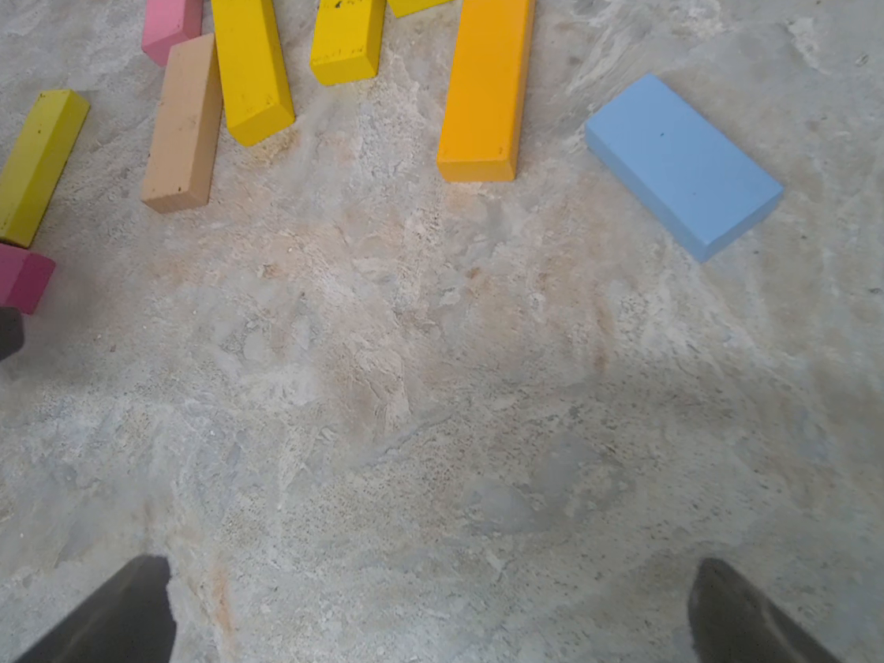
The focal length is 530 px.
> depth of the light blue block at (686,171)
about 17.5 centimeters
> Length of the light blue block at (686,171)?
about 6.2 centimeters
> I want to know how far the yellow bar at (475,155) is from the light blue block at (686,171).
about 7.4 centimeters
